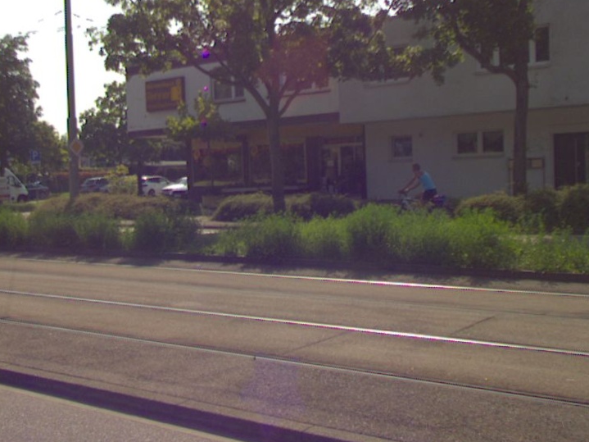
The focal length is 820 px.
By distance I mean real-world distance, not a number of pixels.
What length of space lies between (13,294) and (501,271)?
6.59 m

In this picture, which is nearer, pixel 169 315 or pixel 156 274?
pixel 169 315

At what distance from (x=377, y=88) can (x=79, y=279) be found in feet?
68.2

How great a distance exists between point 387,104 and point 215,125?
6.89 metres

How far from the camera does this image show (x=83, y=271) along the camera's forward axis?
13.5 meters

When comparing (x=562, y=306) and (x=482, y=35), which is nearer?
(x=562, y=306)

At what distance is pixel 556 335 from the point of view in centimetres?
739

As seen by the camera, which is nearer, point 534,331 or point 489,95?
point 534,331

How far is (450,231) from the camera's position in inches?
476

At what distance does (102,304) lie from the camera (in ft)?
32.4

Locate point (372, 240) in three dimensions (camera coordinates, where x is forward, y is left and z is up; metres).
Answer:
(12.37, -1.12, -0.28)

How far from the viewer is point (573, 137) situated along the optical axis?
30.0 metres

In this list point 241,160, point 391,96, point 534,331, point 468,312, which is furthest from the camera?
point 241,160

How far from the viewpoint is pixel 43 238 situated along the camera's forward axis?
16723 mm

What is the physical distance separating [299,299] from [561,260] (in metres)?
3.54

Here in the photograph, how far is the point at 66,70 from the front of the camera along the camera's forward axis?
104ft

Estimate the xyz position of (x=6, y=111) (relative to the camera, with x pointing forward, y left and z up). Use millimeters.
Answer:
(44345, 16239, 6007)

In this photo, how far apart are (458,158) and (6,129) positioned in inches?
1018

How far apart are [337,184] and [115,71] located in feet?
61.1

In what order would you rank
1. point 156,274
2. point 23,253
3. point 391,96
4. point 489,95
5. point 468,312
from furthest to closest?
point 391,96 → point 489,95 → point 23,253 → point 156,274 → point 468,312

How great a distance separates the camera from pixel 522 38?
68.5 feet

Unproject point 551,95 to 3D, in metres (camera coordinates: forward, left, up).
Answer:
(27.99, -8.33, 4.04)

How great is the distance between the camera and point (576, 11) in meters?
27.4
